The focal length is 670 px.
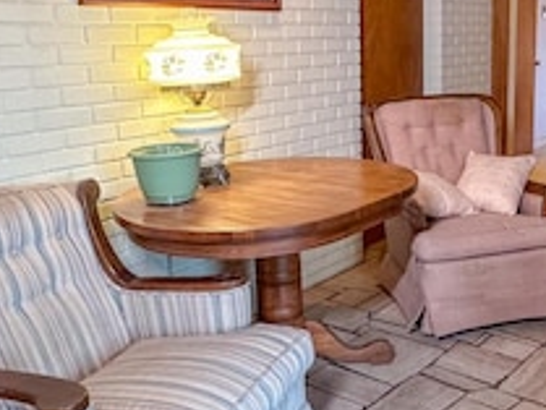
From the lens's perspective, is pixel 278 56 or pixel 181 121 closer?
pixel 181 121

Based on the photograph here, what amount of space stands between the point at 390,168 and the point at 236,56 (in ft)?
2.39

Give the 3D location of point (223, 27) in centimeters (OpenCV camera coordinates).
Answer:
(-20, -75, 280)

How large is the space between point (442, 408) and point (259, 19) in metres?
1.76

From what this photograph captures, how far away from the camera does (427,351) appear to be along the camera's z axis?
8.91 ft

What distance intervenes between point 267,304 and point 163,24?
1.12m

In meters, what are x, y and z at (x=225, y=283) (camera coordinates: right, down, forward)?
(-0.13, 0.22, 1.99)

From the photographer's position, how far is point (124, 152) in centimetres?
255

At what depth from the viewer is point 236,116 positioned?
2950 mm

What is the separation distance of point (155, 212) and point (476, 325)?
1487 mm

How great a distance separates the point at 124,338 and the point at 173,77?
0.89m

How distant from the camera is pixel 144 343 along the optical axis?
6.44 feet

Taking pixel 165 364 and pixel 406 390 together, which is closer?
pixel 165 364

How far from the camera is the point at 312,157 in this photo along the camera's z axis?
302 cm

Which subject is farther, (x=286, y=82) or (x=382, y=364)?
(x=286, y=82)

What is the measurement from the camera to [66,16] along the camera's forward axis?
229cm

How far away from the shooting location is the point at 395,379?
251 cm

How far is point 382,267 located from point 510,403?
1.12m

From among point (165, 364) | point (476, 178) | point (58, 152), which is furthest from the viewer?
point (476, 178)

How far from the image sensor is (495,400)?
7.64ft

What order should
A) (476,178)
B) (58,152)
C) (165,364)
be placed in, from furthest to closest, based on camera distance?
(476,178) > (58,152) > (165,364)

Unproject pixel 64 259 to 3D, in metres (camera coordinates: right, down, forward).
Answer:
(-0.58, 0.15, 1.98)

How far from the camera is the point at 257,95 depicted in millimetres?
3013
